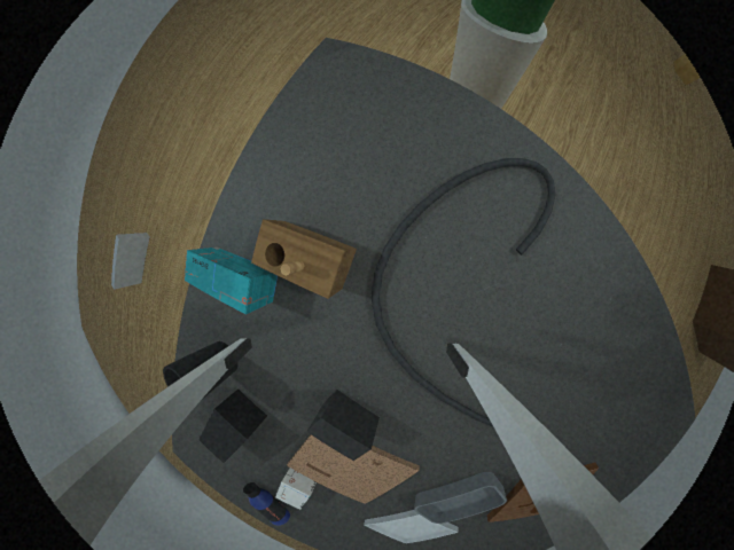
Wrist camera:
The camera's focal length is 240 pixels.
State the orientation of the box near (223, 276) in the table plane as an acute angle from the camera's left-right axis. approx. 17°
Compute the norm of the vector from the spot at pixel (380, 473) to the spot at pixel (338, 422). approx. 12.0 centimetres
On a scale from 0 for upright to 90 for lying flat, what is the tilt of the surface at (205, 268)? approx. 90°
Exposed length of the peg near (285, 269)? approx. 2.0 centimetres
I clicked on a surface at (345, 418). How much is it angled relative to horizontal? approx. 90°
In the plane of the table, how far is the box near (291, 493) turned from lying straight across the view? approx. 68°
